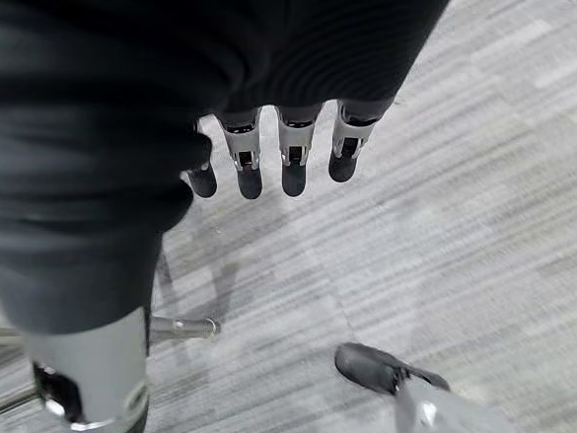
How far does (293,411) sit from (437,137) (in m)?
0.609

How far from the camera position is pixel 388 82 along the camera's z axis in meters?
0.092

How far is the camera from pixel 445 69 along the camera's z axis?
690 millimetres

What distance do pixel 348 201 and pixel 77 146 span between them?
2.072ft

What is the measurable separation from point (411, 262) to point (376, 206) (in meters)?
0.128

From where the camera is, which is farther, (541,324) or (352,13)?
(541,324)

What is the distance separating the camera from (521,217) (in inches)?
23.14

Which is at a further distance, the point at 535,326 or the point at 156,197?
the point at 535,326

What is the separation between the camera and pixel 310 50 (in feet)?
0.234

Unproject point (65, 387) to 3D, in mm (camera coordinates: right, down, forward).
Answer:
(-50, 39, 65)

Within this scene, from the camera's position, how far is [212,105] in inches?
2.51

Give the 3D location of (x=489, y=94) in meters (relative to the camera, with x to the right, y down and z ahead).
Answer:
(0.397, -0.242, 0.657)

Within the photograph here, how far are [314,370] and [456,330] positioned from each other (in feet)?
0.869

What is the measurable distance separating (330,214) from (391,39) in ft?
1.933

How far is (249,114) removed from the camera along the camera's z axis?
11.6 cm

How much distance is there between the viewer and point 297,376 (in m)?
0.593

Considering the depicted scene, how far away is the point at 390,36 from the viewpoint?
0.072m

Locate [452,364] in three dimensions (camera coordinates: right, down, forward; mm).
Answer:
(284, 258, 550)

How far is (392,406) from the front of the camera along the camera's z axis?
54.9 centimetres

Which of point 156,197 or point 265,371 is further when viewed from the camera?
point 265,371

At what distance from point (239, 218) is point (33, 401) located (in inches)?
28.15
